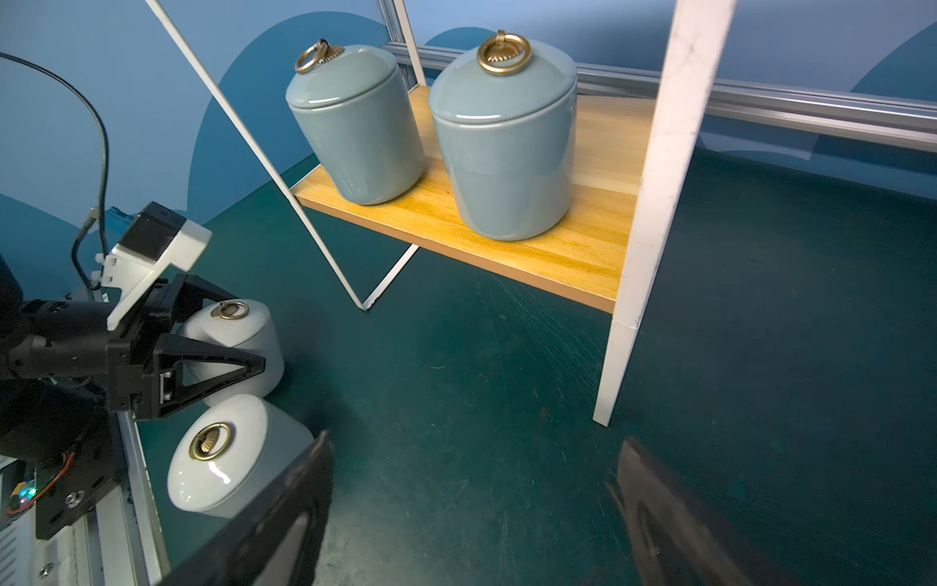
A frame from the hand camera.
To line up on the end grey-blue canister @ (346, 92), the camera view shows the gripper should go up.
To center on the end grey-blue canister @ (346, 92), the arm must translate left.
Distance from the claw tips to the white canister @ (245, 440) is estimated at 23.2 cm.
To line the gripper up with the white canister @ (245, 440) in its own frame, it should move 16.7 cm to the left and 12.4 cm down.
